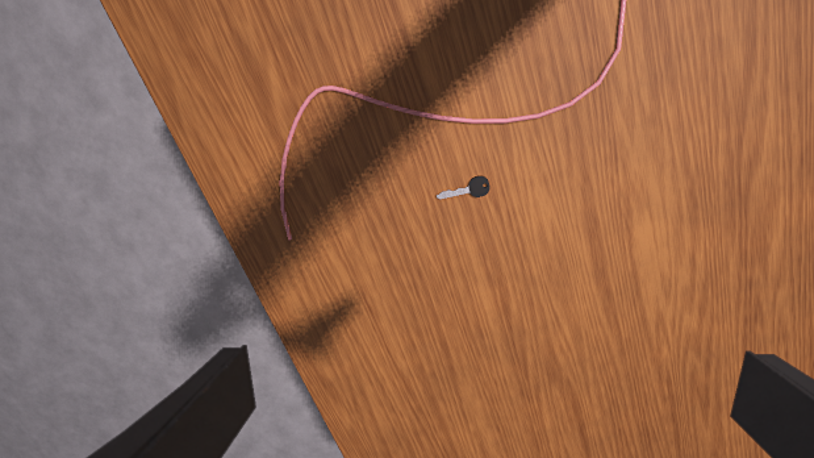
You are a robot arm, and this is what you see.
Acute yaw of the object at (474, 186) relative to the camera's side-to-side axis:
14°
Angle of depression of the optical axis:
72°
